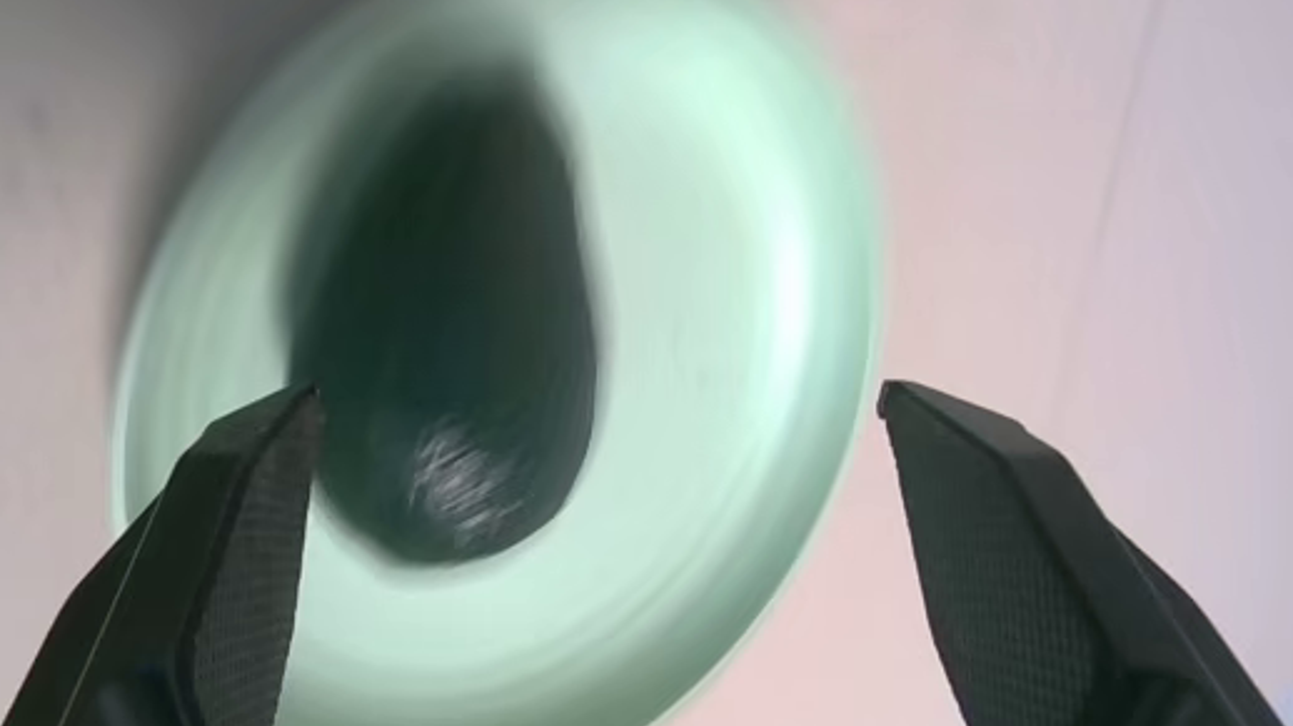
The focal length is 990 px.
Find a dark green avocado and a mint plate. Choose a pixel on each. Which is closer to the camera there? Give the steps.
Dark green avocado: pixel (445, 333), depth ≈ 19.4 cm
Mint plate: pixel (735, 213), depth ≈ 24.4 cm
Comparison: 19.4 < 24.4
Closer: dark green avocado
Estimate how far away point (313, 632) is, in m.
0.22
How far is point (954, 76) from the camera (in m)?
0.27
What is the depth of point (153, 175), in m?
0.18
